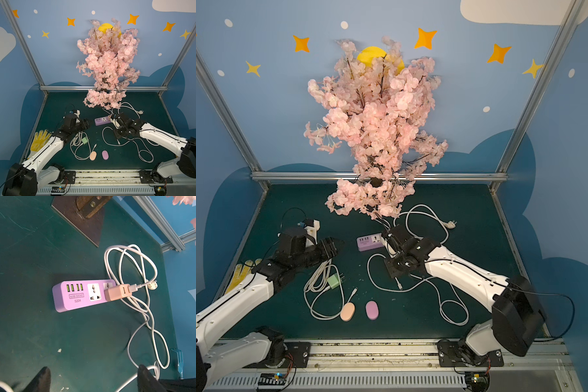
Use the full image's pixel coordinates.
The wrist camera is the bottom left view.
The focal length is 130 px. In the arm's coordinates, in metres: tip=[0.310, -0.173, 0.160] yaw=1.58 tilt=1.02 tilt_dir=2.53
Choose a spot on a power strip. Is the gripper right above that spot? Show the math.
Power strip: pixel (81, 295)
Going straight down, the gripper lands at: (25, 351)
Gap right in the image ≈ 0.076 m
Gap up in the image ≈ 0.086 m
Image right, in the arm's axes = (cos(yaw), sin(yaw)) = (cos(1.58), sin(1.58)) = (-0.009, 1.000)
Image up, in the arm's axes = (-sin(yaw), cos(yaw)) = (-1.000, -0.009)
Move = gap right × image right + gap up × image up = 0.076 × (-0.009, 1.000) + 0.086 × (-1.000, -0.009) = (-0.087, 0.075) m
Target = tip + move = (0.310, -0.173) + (-0.087, 0.075) = (0.223, -0.098) m
Distance to move = √((-0.087)² + 0.075²) = 0.115 m
Lined up (within 0.02 m)? 0.115 ≥ 0.02, so no
